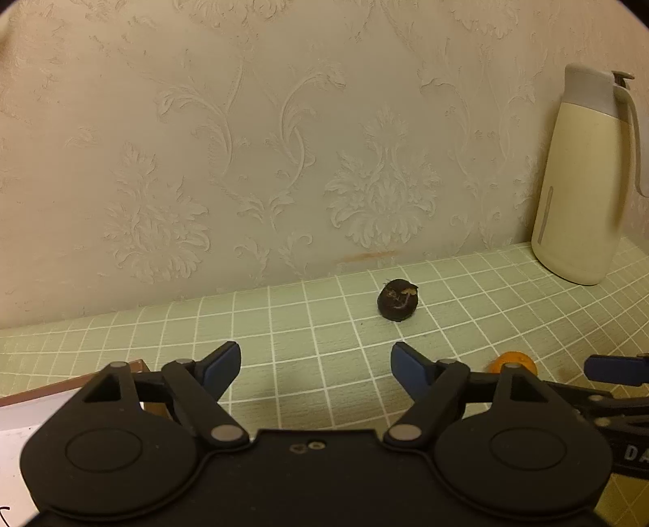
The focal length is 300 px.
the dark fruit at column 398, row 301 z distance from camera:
27cm
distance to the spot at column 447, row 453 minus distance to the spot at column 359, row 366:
-18cm
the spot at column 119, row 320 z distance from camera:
29cm
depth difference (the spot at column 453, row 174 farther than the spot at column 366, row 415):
12cm
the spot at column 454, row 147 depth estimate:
30cm
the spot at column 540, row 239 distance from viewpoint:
32cm
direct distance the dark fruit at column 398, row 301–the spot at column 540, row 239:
24cm
